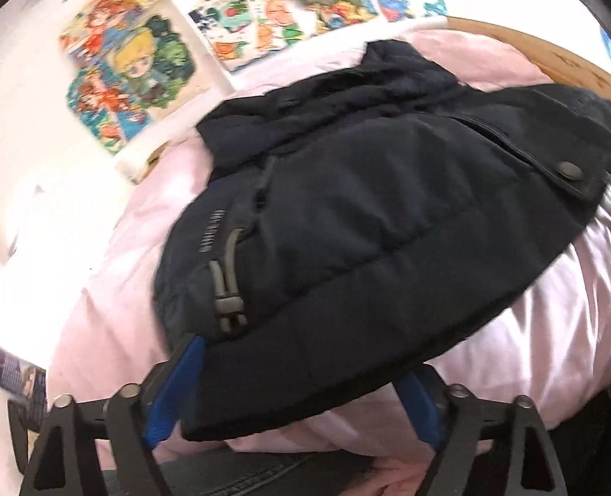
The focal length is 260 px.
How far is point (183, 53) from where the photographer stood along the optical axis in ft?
1.938

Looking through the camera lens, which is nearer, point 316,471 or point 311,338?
point 311,338

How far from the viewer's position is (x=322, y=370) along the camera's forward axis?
9.5 centimetres

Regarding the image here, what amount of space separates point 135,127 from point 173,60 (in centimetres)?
29.3

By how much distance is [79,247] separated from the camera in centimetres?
111.7

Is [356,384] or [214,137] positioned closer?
[356,384]

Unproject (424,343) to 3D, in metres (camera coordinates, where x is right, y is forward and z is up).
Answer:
(0.046, 0.088, -0.036)

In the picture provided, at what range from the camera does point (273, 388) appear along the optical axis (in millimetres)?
97

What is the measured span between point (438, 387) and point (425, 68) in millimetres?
542

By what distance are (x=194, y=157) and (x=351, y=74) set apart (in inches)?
12.82

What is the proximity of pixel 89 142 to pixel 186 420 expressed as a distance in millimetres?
1150

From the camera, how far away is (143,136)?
0.775 metres

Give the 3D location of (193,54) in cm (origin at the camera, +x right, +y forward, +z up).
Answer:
(-34.2, 60.3, 62.1)

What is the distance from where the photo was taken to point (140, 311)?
176 millimetres

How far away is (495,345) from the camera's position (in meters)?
0.111

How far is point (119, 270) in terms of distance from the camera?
0.248m

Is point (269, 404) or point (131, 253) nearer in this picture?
point (269, 404)

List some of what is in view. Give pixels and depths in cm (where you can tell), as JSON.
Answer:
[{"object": "pink duvet", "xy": [553, 311]}, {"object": "grey drawcord toggle", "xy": [227, 294], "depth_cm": 12.6}, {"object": "dark navy padded jacket", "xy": [362, 226]}]
